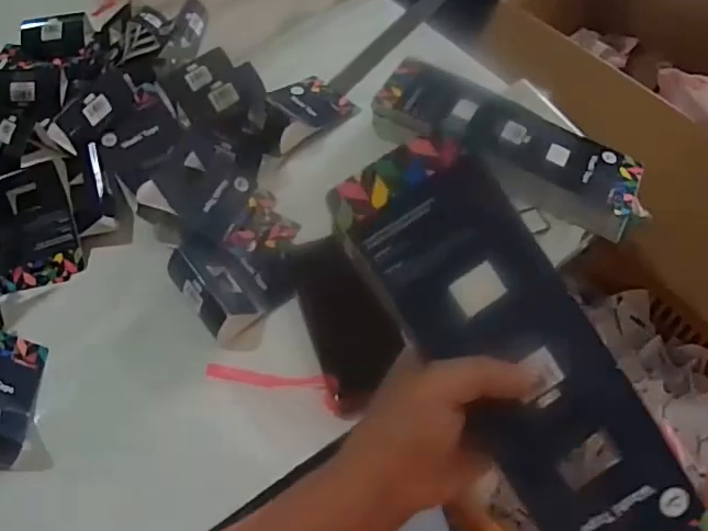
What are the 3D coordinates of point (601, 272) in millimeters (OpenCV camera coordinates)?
(409, 4, 1064)

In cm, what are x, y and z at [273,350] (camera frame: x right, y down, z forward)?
(-6.7, 7.0, 55.2)

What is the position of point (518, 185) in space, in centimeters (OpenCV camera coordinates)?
(15.6, -7.8, 62.7)

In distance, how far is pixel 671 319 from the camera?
0.936 meters

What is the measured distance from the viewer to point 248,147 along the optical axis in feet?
2.095

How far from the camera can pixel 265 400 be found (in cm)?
52.7

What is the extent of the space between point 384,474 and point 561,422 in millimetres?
95

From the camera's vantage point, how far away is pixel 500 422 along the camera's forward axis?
333 millimetres

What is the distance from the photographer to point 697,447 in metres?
0.831

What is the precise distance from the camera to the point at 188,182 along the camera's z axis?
608mm

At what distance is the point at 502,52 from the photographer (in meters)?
0.808

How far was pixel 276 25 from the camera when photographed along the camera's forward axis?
795mm

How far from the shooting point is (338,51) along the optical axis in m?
0.769
